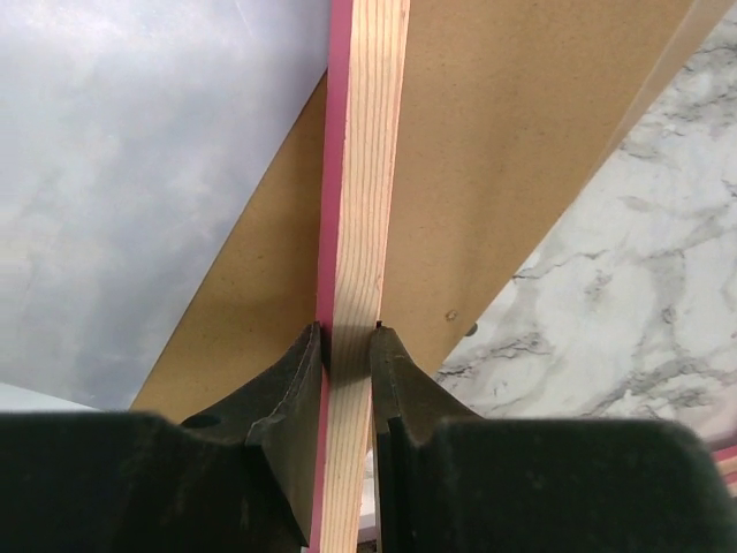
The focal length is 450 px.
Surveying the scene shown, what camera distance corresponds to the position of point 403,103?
0.149m

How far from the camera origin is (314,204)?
152mm

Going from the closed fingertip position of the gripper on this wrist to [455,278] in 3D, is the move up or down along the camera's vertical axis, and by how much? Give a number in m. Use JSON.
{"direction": "up", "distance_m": 0.020}

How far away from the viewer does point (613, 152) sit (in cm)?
18.6

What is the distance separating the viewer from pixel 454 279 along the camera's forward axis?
0.183m

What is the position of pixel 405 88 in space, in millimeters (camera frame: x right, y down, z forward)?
(11, -64, 148)

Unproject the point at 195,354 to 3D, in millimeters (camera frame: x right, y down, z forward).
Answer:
(-62, 25, 158)

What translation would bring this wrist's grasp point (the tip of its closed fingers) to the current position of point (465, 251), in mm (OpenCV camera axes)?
(44, -31, 31)

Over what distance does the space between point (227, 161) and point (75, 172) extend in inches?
1.65

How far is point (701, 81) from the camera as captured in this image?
0.630 ft

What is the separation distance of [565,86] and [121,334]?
0.181m

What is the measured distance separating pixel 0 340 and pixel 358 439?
12.0cm

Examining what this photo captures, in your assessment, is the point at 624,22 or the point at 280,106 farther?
the point at 624,22

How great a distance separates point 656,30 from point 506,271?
10.8 centimetres

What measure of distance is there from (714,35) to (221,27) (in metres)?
0.196

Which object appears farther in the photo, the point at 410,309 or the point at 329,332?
the point at 410,309

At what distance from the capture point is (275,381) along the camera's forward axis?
0.312 ft

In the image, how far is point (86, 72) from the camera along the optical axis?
0.120 metres

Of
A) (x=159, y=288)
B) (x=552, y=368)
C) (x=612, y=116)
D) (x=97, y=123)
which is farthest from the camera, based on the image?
(x=552, y=368)

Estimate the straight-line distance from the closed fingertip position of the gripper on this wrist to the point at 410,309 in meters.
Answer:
0.040

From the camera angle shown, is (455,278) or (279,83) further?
(455,278)

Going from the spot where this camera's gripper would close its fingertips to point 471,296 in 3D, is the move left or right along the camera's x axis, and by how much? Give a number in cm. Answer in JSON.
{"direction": "right", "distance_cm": 4.8}

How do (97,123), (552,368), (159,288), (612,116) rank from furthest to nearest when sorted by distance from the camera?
(552,368)
(612,116)
(159,288)
(97,123)

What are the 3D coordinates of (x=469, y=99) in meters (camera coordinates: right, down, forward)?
(0.034, -0.063, 0.156)

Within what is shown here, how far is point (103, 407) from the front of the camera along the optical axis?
15.7 centimetres

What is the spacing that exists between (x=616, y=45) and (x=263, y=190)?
0.467ft

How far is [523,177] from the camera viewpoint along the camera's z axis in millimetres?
176
